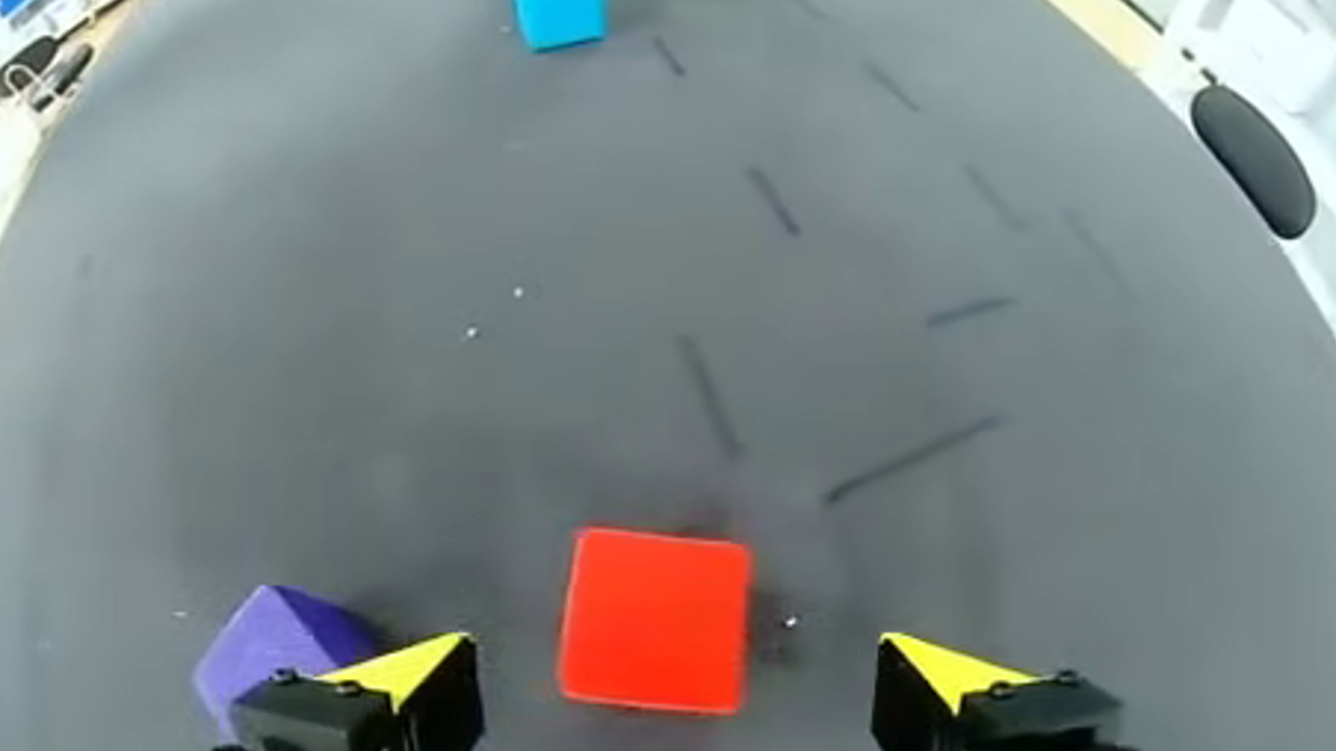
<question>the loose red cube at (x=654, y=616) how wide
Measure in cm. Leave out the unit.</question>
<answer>3.2</answer>
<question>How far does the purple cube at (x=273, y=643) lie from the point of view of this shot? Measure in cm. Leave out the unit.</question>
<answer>9.2</answer>
